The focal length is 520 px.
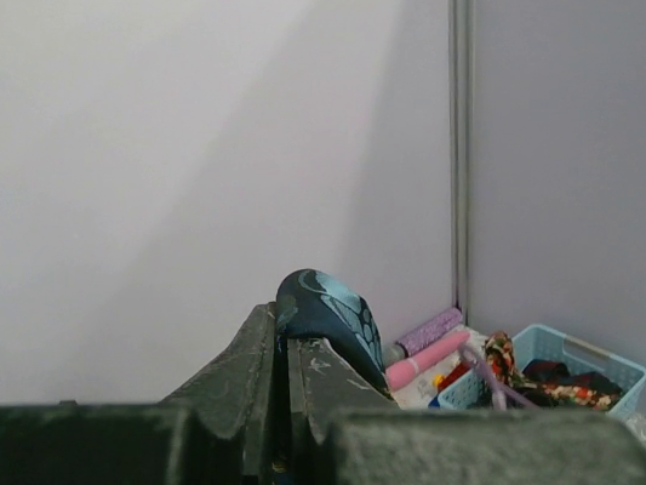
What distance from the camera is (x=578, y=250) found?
0.93 m

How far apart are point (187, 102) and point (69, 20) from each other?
0.17 meters

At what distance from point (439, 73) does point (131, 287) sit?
65.5 cm

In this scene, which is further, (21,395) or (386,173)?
(386,173)

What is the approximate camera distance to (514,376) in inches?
36.41

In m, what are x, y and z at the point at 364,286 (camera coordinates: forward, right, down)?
(1.002, 0.076, 0.085)

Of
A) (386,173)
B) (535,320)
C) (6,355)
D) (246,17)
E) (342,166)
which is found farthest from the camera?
(535,320)

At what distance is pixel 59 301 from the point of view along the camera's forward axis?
2.133ft

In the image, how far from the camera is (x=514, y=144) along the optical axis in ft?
3.15

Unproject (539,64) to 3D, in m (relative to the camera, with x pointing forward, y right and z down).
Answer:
(0.873, 0.351, -0.289)

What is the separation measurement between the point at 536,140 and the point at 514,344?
0.38m

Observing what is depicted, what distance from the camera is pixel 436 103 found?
0.98 m

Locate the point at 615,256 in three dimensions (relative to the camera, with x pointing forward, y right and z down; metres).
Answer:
(0.887, 0.480, 0.024)

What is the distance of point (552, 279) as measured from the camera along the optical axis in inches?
39.26

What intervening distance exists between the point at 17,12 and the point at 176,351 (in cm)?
49.0

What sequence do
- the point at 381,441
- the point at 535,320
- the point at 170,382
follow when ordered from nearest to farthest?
1. the point at 381,441
2. the point at 170,382
3. the point at 535,320

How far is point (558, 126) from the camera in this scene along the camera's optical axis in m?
0.89

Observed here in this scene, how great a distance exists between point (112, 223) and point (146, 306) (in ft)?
0.44

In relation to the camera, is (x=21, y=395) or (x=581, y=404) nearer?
(x=21, y=395)

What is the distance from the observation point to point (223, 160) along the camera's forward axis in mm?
740

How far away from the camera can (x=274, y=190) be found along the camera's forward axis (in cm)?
81.0

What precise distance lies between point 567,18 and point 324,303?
2.806ft

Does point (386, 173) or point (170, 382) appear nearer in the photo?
point (170, 382)
